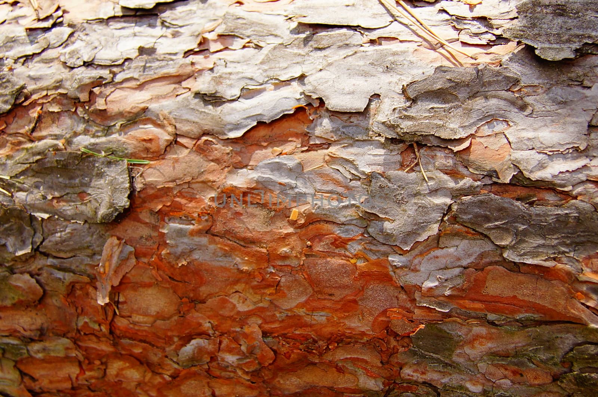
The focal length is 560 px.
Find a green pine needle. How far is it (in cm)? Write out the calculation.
Location: (115, 158)
Opposite edges: (80, 150), (148, 163)
Size in pixels = √((148 − 80)² + (163 − 150)²) = 69 px
Actual size ≈ 4.2 cm
Depth = focal length × actual size / size in pixels = 560 × 4.2 / 69 = 34.1 cm
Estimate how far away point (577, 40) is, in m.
0.306
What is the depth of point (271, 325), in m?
0.350
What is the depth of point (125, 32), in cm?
35.9
